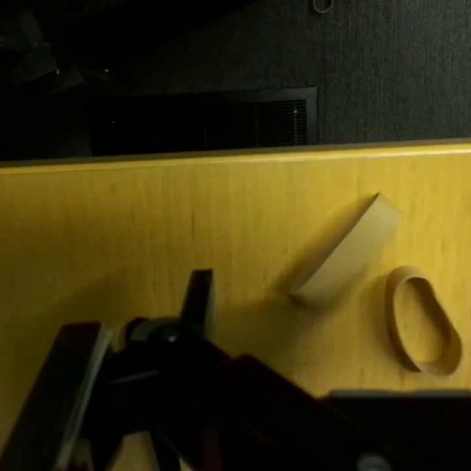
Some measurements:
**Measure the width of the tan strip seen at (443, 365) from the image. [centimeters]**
2.7 centimeters

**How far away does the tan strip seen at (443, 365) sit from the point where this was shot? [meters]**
0.223 meters

